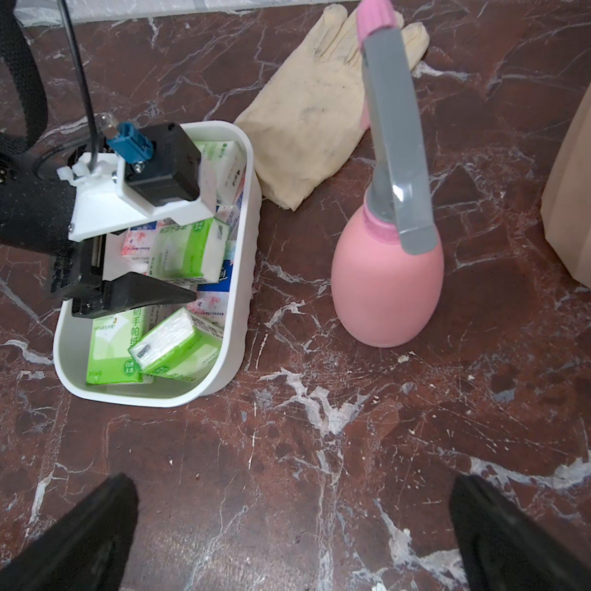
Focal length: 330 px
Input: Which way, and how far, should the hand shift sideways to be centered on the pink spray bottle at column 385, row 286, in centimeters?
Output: right 5 centimeters
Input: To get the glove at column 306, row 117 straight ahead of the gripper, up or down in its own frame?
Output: up
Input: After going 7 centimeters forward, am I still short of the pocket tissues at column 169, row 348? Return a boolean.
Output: true
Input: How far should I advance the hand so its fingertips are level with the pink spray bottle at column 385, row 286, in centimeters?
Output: 12 centimeters
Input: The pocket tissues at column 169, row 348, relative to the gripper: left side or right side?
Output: left
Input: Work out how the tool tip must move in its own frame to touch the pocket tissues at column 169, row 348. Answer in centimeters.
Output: left 9 centimeters, down 5 centimeters, forward 14 centimeters
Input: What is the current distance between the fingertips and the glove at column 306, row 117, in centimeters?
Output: 36 centimeters
